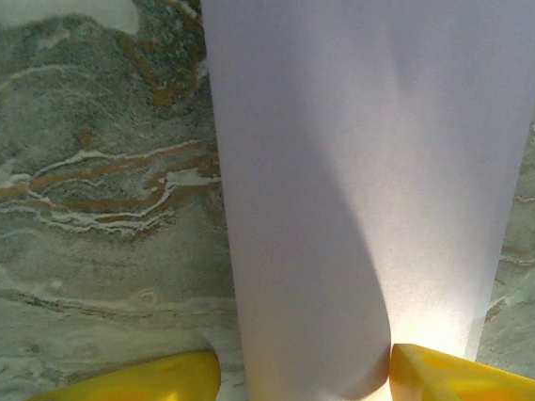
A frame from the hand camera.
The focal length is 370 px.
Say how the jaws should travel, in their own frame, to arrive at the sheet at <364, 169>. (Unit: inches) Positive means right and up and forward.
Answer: 0.6, 1.8, 0.5
